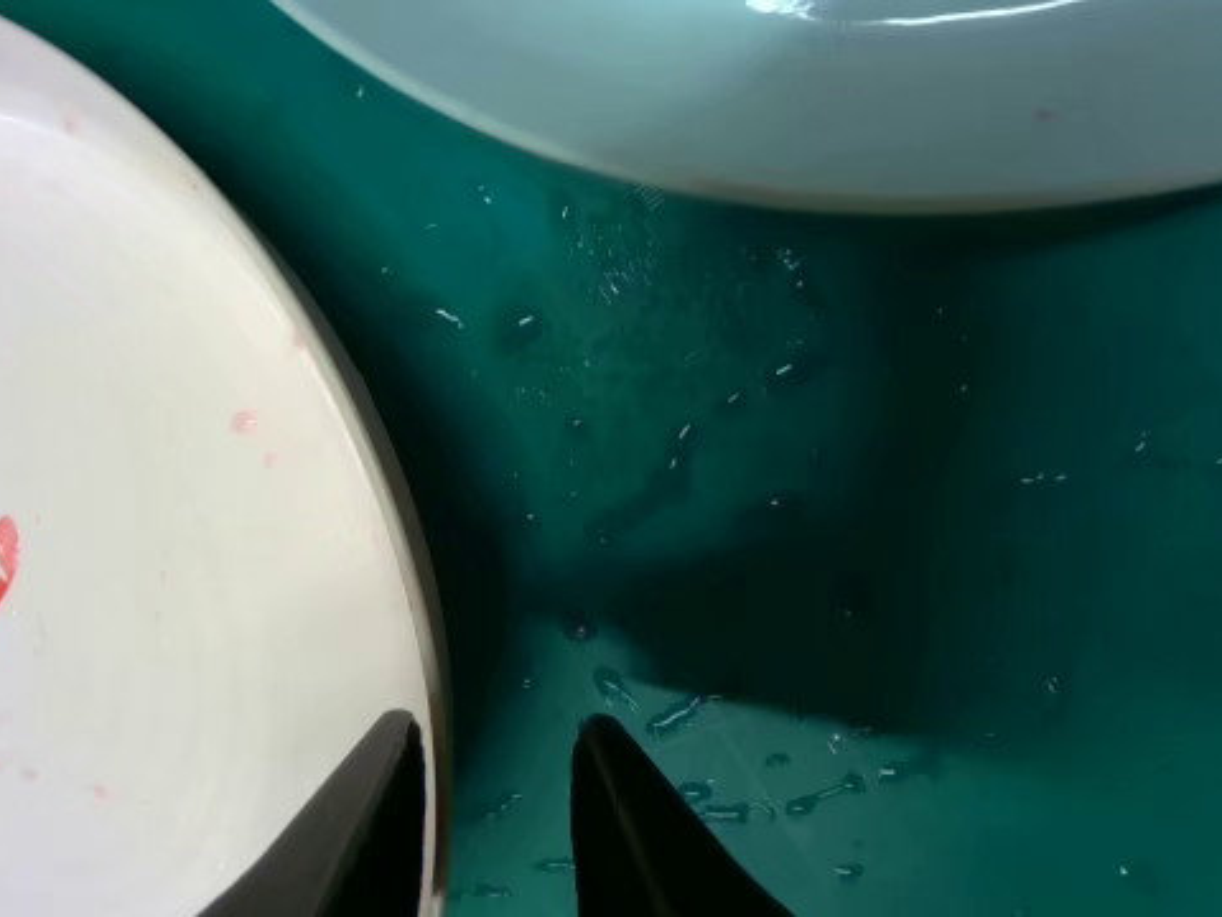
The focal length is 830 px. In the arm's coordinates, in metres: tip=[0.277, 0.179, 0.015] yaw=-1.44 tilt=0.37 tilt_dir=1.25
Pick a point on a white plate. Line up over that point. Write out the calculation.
White plate: at (1, 332)
Spot straight below the gripper: (540, 675)
Gap right in the picture ≈ -0.087 m
Gap up in the picture ≈ 0.044 m
Picture right, in the arm's axes = (cos(yaw), sin(yaw)) = (cos(-1.44), sin(-1.44)) = (0.130, -0.991)
Picture up, in the arm's axes = (-sin(yaw), cos(yaw)) = (0.991, 0.130)
Move = gap right × picture right + gap up × picture up = -0.087 × (0.130, -0.991) + 0.044 × (0.991, 0.130) = (0.032, 0.092) m
Goal = tip + move = (0.277, 0.179) + (0.032, 0.092) = (0.309, 0.271) m
Distance to move = √(0.032² + 0.092²) = 0.097 m
Lined up before the move (within 0.02 m)? 0.097 ≥ 0.02, so no
